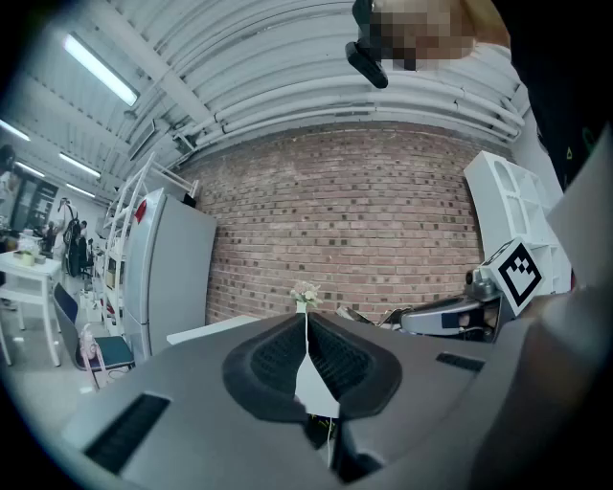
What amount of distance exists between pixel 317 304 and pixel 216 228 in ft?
3.829

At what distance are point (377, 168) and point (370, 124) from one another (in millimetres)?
603

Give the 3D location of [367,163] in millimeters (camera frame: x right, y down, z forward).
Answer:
(512, -660, 1054)

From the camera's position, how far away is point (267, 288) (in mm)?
1034

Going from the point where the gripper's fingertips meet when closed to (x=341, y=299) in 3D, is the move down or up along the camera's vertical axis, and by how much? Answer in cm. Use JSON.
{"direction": "down", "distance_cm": 31.6}

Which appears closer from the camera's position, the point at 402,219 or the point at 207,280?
the point at 402,219

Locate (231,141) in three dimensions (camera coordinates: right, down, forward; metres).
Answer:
(-1.008, -1.393, 1.613)

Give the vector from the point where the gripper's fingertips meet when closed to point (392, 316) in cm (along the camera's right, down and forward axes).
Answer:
(12.1, 5.6, 7.2)

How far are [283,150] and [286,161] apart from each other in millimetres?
172

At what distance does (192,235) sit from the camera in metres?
0.965

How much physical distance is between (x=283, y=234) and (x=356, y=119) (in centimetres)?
142.6

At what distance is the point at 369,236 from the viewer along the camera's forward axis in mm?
937

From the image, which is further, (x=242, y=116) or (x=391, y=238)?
(x=242, y=116)

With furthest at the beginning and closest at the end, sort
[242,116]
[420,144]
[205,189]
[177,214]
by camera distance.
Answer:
[205,189], [242,116], [420,144], [177,214]

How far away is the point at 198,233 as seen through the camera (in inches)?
40.06

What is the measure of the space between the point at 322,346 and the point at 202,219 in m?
1.320

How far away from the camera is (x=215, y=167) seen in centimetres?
155.9

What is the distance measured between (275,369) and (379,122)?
1834 millimetres

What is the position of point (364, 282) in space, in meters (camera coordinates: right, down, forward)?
(0.384, 0.260, 0.883)

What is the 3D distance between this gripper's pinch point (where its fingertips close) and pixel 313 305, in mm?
893

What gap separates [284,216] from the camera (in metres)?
1.128

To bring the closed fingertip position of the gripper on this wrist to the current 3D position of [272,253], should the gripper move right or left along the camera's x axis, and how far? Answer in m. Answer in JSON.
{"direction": "left", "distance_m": 0.257}

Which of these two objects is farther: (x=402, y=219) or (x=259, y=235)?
(x=259, y=235)

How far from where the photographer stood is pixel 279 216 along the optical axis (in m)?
1.141

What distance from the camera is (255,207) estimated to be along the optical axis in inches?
48.18

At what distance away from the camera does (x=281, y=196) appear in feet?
3.869

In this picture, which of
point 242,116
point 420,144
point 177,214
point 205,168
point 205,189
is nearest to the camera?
point 177,214
